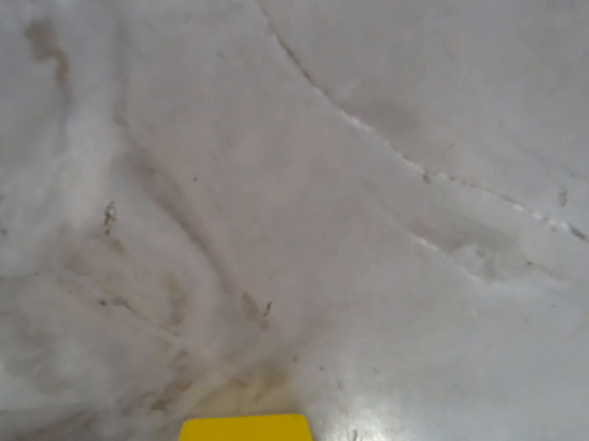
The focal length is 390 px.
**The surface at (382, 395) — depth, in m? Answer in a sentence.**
The camera depth at the surface at (382, 395) is 0.090 m.

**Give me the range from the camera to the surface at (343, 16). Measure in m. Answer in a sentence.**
Measured from the camera, the surface at (343, 16) is 0.081 m away.

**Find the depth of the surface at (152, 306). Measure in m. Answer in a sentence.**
Measured from the camera, the surface at (152, 306) is 0.081 m away.

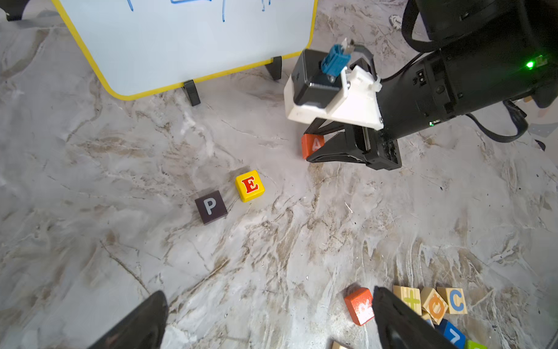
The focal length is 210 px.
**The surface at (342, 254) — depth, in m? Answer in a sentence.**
The camera depth at the surface at (342, 254) is 0.277 m.

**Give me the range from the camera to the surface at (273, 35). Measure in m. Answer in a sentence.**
Measured from the camera, the surface at (273, 35) is 0.306 m away.

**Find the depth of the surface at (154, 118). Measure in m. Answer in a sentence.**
Measured from the camera, the surface at (154, 118) is 0.272 m away.

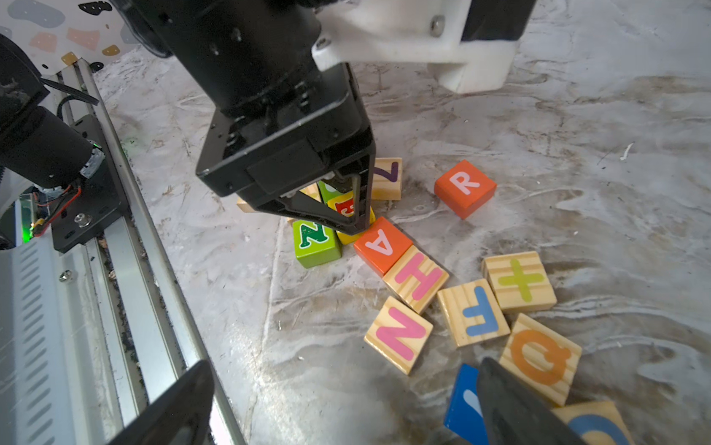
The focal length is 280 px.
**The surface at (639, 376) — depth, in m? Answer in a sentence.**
The camera depth at the surface at (639, 376) is 0.152 m.

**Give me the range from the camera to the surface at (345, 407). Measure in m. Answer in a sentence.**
Measured from the camera, the surface at (345, 407) is 0.167 m away.

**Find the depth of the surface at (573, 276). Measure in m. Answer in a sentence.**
Measured from the camera, the surface at (573, 276) is 0.178 m away.

